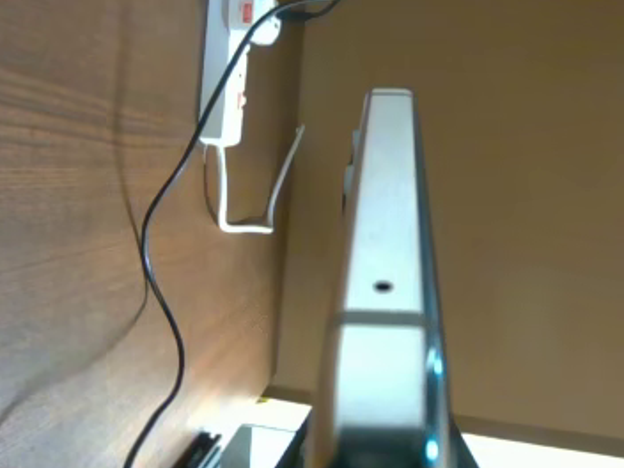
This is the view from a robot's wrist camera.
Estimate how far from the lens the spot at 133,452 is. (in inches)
The depth is 19.9 in.
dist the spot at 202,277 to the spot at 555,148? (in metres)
Close to 0.589 m.
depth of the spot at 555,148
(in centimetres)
Its depth is about 87.3 cm.
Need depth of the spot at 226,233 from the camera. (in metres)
About 0.673 m.
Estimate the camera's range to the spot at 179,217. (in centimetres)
Depth: 54.6 cm.
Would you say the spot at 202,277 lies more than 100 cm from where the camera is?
No.
